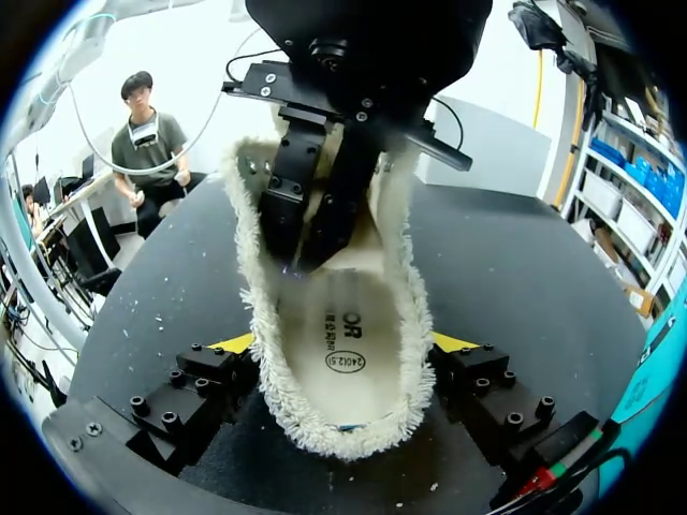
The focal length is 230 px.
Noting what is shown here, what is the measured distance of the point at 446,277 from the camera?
0.166 meters

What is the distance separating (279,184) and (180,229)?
194 millimetres

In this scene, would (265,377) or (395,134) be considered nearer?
(265,377)

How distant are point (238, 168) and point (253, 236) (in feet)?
0.112

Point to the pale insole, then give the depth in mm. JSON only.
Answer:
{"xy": [344, 333], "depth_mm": 103}

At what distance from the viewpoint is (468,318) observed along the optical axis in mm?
135

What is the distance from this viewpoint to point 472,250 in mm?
194

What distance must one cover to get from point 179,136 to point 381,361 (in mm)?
1594

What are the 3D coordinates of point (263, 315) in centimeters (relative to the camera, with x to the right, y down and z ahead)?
(-3.2, 2.4, 8.3)

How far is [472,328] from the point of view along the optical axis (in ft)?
0.419

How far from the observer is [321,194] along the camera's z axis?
116 mm

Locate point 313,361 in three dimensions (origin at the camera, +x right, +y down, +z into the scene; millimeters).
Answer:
(-13, 47, 91)

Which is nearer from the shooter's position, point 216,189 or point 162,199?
point 216,189

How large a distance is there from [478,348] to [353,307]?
0.214ft

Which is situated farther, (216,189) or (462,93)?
(462,93)

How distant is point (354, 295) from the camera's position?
0.400 ft

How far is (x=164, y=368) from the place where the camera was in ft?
0.311

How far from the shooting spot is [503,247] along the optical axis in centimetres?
20.0
